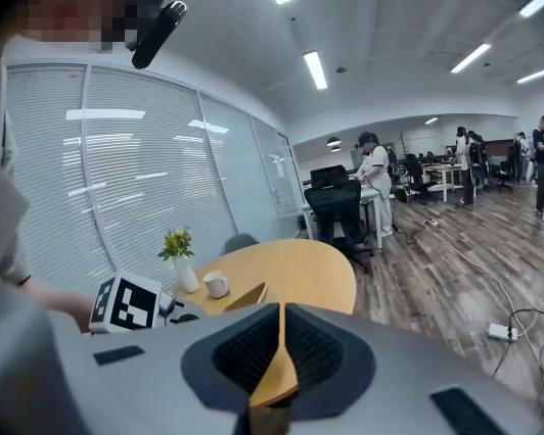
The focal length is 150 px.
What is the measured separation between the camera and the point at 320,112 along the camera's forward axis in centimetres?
368.7

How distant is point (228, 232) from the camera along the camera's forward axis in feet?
5.026

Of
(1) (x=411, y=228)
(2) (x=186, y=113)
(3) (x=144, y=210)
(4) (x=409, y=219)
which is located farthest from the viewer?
(4) (x=409, y=219)

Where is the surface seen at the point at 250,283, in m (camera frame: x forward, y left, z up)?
(0.641, 0.099, -0.290)

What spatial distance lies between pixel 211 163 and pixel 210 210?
491 millimetres

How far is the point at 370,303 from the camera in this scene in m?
1.054

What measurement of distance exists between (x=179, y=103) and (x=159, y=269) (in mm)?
1460

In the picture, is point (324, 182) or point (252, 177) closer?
point (324, 182)

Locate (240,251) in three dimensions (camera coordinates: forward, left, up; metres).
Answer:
(1.092, 0.228, -0.247)

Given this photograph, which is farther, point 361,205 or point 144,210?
point 361,205

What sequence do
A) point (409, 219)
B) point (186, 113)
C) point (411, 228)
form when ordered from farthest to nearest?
point (409, 219), point (411, 228), point (186, 113)

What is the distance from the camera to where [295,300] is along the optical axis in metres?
0.457

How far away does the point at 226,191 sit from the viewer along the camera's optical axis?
1.607m

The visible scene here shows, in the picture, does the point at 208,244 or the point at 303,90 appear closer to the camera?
the point at 208,244

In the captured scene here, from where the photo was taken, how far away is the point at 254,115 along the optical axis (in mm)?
2479

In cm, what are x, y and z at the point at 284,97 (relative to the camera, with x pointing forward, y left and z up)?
(344.8, -29.1, 310.5)

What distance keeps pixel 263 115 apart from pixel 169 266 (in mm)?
3080

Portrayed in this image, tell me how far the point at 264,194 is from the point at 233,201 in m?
0.758

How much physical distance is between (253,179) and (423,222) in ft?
9.569

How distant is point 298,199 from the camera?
3927 mm

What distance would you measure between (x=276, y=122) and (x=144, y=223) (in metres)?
3.667

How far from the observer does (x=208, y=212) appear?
1352 millimetres

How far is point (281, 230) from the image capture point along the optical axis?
8.753ft
